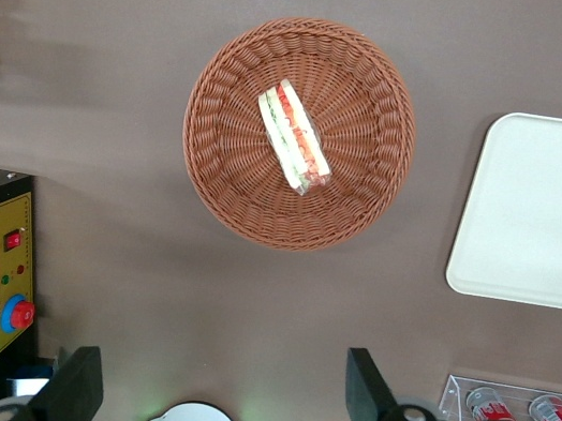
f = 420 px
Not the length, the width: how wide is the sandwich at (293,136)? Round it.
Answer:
It measures about 5 centimetres.
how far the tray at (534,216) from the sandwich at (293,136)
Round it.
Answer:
It comes to 37 centimetres.
